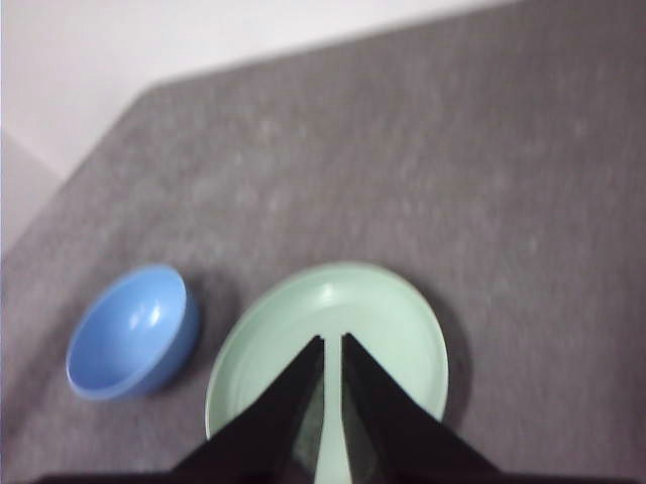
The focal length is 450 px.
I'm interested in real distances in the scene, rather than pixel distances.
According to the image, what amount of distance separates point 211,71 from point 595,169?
71.0 centimetres

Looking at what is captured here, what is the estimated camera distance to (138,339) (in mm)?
481

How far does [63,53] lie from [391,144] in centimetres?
82.2

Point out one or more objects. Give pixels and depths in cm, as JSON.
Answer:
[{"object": "plate", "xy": [333, 308], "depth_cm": 40.1}, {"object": "bowl", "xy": [132, 334], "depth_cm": 48.4}]

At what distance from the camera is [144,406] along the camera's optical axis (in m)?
0.433

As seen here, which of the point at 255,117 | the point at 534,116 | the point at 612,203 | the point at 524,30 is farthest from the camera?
the point at 255,117

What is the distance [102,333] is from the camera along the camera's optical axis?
0.470 meters

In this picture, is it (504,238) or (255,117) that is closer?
(504,238)

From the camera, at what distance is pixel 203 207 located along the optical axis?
23.40 inches

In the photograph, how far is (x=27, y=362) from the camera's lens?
0.550 meters

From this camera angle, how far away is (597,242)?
0.341m

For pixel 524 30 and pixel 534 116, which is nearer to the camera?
pixel 534 116

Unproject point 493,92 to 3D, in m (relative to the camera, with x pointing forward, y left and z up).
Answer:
(0.490, -0.173, 0.159)

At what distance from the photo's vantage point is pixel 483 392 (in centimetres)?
31.2

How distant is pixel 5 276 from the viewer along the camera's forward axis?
706 mm

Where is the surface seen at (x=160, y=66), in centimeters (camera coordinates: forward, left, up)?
(91.2, 33.9, 34.9)

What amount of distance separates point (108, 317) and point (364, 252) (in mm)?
277

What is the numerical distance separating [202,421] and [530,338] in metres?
0.276
